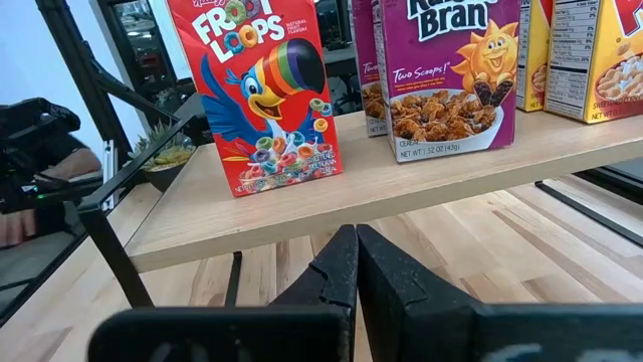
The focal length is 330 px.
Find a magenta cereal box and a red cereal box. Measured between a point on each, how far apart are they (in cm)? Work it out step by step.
Magenta cereal box: at (445, 39), depth ≈ 17.9 cm
Red cereal box: at (248, 38), depth ≈ 17.5 cm
Gap across the image ≈ 10.8 cm
Depth gap = 17.9 − 17.5 = 0.4 cm
Straight-line distance = √(gap across the image² + depth gap²) = √(10.8² + 0.4²) = 10.8 cm
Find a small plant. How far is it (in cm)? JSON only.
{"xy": [173, 156], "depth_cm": 61.5}
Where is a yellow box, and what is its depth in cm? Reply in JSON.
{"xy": [595, 74], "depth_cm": 20.1}
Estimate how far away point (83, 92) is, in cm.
62.6
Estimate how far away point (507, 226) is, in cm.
36.6
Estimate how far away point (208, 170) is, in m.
0.267
